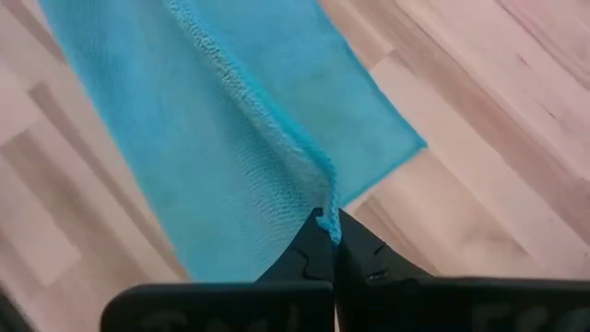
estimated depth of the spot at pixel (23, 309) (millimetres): 217
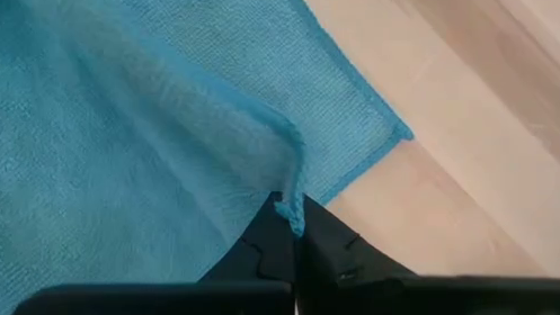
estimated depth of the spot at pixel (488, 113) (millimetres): 181
